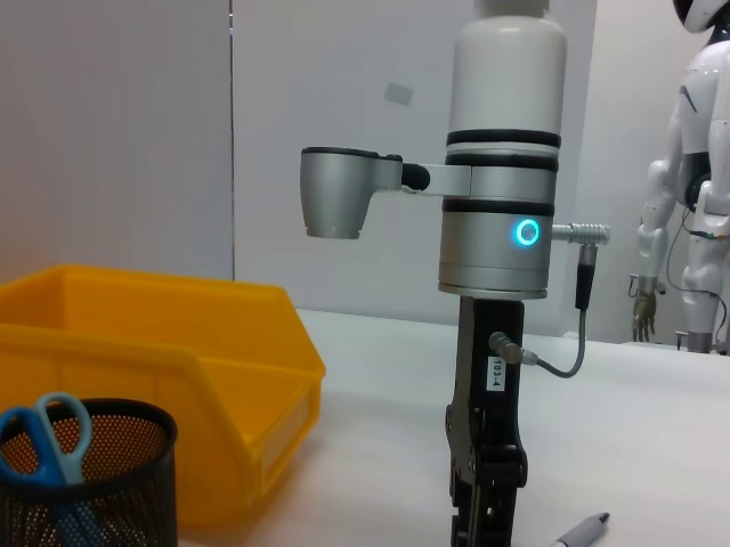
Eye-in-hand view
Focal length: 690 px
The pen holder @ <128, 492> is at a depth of 0.29m.
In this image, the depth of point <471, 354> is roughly 0.34m.
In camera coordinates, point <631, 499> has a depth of 0.47m.
